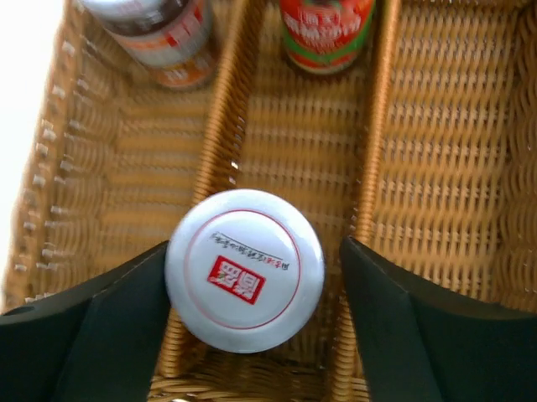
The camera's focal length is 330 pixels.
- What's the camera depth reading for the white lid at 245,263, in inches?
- 4.6 in
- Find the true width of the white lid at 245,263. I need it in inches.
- 2.3 in
